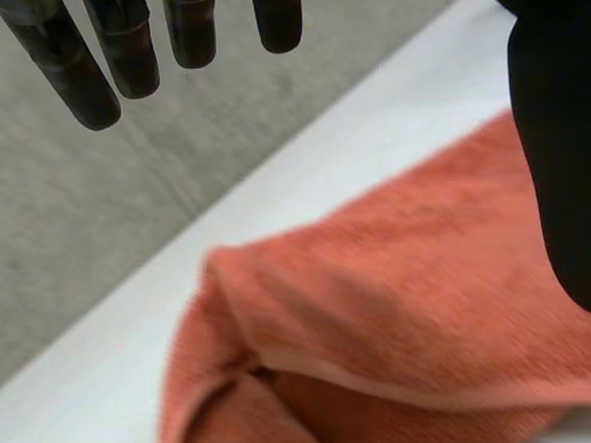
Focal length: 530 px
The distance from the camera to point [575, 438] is 19 cm.
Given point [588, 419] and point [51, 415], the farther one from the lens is point [51, 415].
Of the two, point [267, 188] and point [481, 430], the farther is point [267, 188].
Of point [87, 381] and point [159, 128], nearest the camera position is point [87, 381].
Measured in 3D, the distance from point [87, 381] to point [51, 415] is 4 cm.
